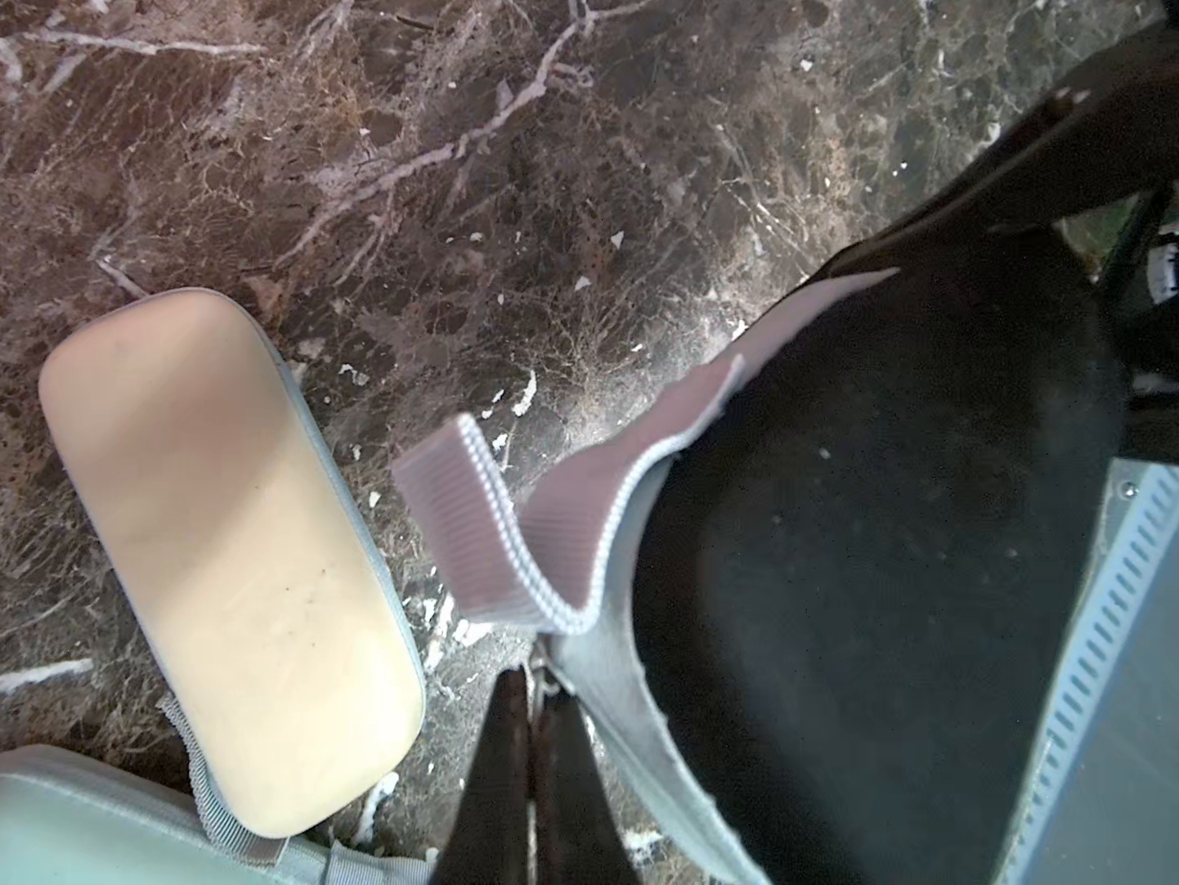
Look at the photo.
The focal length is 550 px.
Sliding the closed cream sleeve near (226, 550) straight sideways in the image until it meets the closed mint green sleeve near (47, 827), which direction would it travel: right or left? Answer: left
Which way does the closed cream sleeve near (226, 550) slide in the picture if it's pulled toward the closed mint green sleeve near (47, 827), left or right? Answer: left
